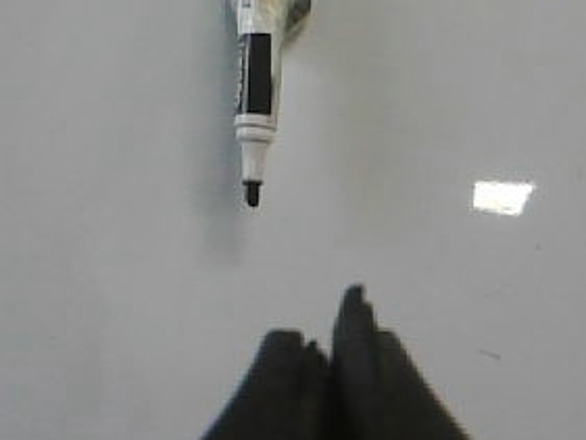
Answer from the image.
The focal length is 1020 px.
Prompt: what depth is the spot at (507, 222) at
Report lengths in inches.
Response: Close to 14.0 inches.

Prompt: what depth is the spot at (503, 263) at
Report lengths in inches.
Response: Close to 14.0 inches.

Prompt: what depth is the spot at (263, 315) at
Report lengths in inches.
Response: Close to 14.3 inches.

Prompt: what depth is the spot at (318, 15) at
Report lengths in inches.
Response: Close to 14.5 inches.

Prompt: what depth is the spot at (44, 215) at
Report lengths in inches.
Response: Close to 14.8 inches.

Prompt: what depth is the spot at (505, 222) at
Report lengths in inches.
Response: Close to 14.0 inches.

